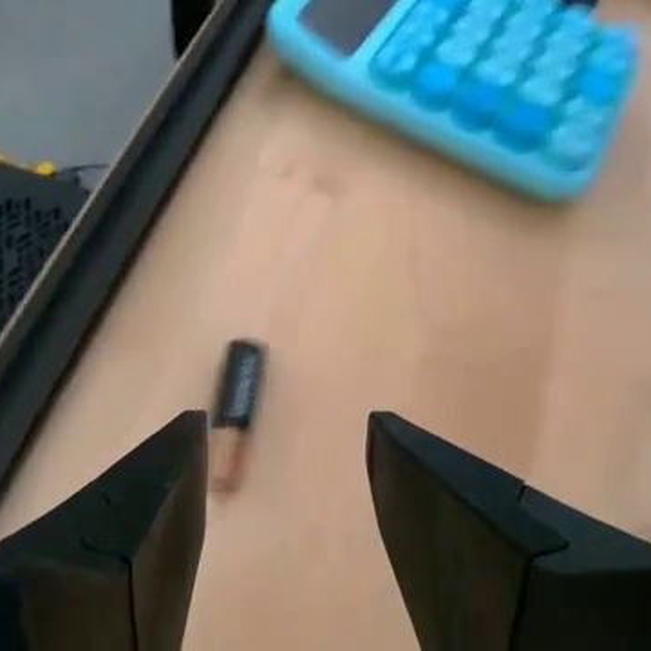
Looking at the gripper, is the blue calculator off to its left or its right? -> Right
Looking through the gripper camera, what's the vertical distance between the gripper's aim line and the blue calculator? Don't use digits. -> Seven centimetres up
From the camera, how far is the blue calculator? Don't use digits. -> Twenty-five centimetres
